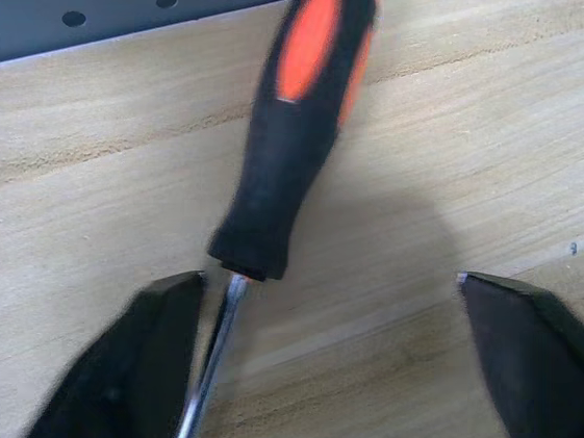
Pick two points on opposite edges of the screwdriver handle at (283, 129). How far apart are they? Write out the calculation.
Physical size: about 2.1 cm
Opposite edges: (251, 118), (331, 145)
Apparent size = sqrt((331 - 251)^2 + (145 - 118)^2) = 84 px
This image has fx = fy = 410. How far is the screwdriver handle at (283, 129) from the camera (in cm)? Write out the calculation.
Depth = focal length * physical size / apparent size = 410 * 2.1 / 84 = 10.2 cm
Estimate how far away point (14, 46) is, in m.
0.111
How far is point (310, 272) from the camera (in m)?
0.112
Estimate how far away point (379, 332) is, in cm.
11.2
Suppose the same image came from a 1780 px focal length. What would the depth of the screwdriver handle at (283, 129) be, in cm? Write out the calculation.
Depth = focal length * physical size / apparent size = 1780 * 2.1 / 84 = 44.5 cm
